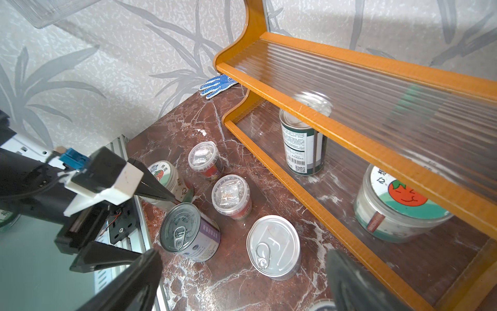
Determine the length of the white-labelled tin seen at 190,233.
The actual length of the white-labelled tin seen at 190,233 is close to 10.6 centimeters.
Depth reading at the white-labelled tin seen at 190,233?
Relative to the camera, the white-labelled tin seen at 190,233 sits at a depth of 27.5 centimeters.
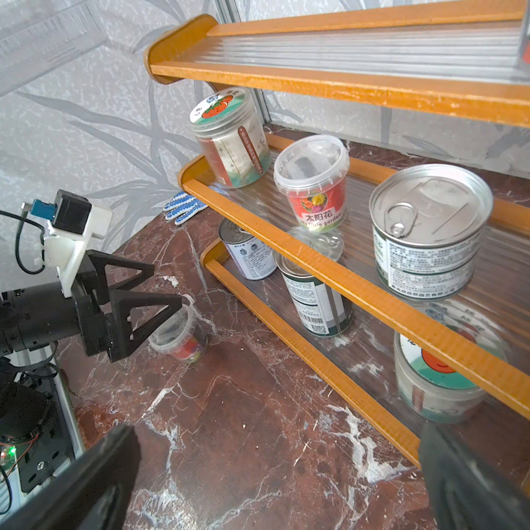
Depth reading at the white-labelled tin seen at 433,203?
Relative to the camera, the white-labelled tin seen at 433,203 sits at a depth of 20.7 centimeters.
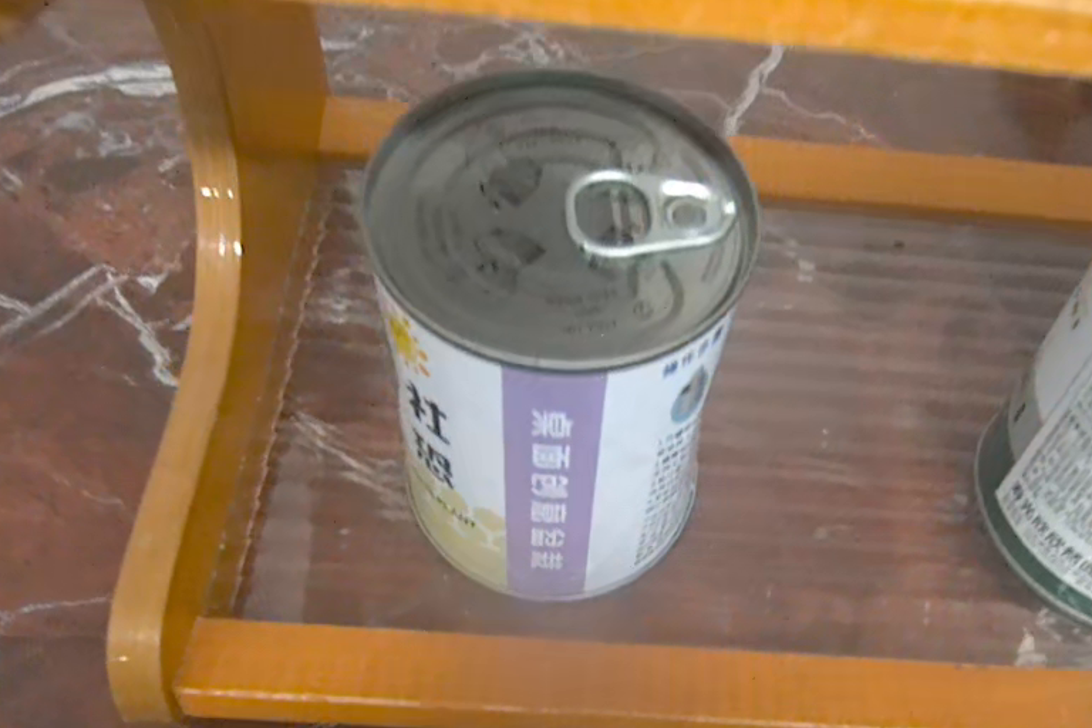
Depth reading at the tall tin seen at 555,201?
Relative to the camera, the tall tin seen at 555,201 sits at a depth of 18.4 centimeters.
